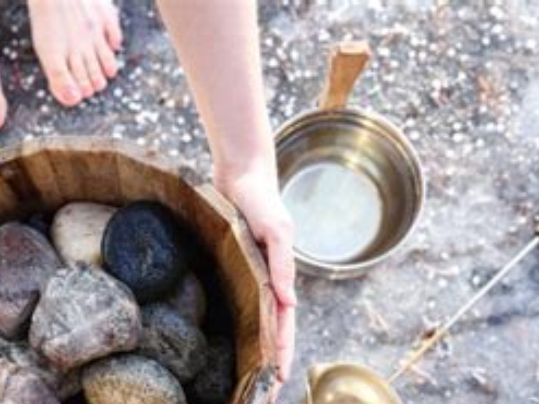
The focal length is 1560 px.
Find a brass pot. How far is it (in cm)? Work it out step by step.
Pixel: (348, 177)
Opposite edges: (339, 46), (354, 276)
Size in pixels = √((354 - 339)² + (276 - 46)²) = 230 px
Real size ≈ 23.3 cm
Distance from the camera = focal length · real size / size in pixels = 1560 · 23.3 / 230 = 158.0 cm
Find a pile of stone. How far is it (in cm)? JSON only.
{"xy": [77, 354], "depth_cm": 122.4}
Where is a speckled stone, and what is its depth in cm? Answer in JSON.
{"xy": [12, 278], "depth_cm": 124.9}
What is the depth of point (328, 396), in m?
1.542
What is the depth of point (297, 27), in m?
1.664
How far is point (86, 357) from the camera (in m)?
1.226
